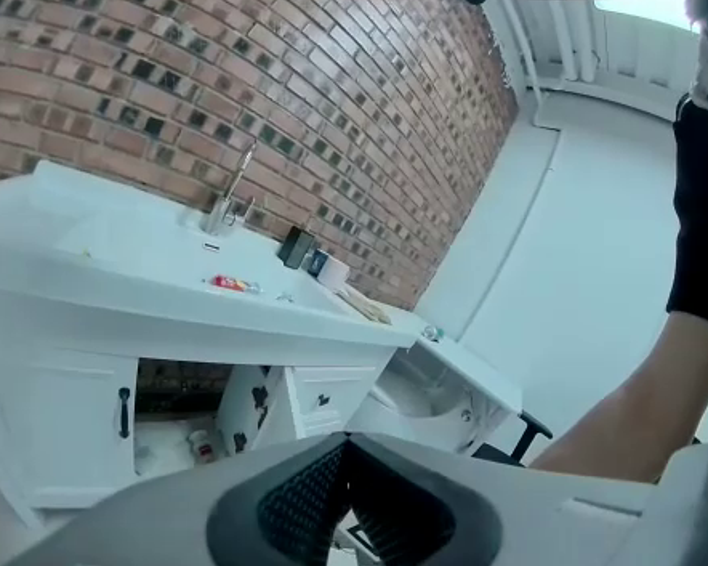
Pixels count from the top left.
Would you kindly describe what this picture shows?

A tilted wide-angle view over a gripper shows a white sink and cabinets against a brick wall, with one cabinet door open and a person's arm at the right.

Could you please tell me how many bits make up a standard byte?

Eight bits.

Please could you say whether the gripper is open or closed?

Closed, or very nearly so.

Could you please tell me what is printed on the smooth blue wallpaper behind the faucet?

It's a brick wall, not blue wallpaper.

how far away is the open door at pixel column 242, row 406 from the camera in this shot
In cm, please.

55.1 cm

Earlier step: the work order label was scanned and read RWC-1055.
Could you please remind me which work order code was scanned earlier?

RWC-1055

